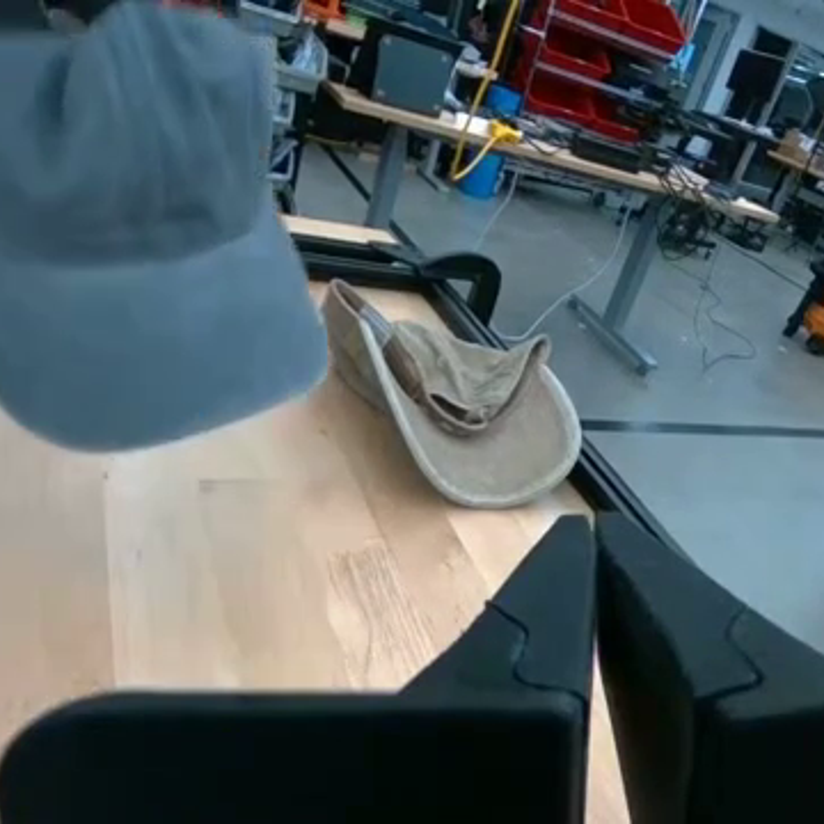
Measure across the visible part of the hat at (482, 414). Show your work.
Actual span ≈ 17.9 cm
Edge pixels: (341, 376), (579, 441)
Span in pixels = √((579 − 341)² + (441 − 376)²) = 247 px
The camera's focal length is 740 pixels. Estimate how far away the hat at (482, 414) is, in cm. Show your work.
Distance = focal length × actual span ÷ span in pixels = 740 × 17.9 ÷ 247 = 53.6 cm
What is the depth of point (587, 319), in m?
3.27
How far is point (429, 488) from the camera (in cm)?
48.3
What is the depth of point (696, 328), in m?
3.79
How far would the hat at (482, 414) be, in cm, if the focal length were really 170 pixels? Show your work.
Distance = focal length × actual span ÷ span in pixels = 170 × 17.9 ÷ 247 = 12.3 cm
